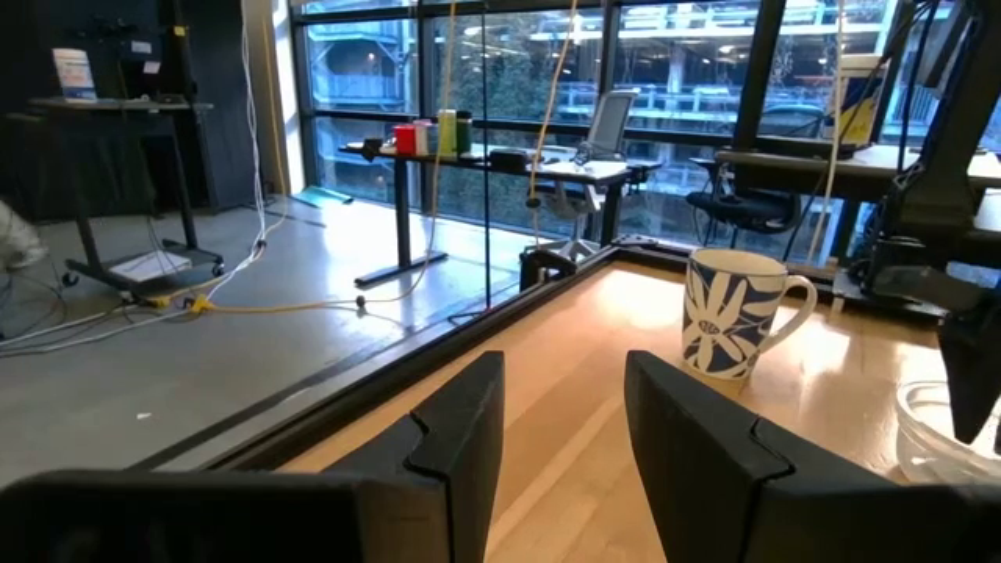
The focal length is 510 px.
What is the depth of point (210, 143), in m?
3.952
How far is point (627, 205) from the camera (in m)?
3.400
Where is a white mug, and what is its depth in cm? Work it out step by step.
Position in the image: (728, 315)
Edge pixels: (684, 312), (808, 318)
Size in pixels = √((808 - 684)² + (318 - 312)²) = 124 px
Actual size ≈ 11.4 cm
Distance from the camera = focal length · actual size / size in pixels = 510 · 11.4 / 124 = 46.9 cm
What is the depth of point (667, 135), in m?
3.153
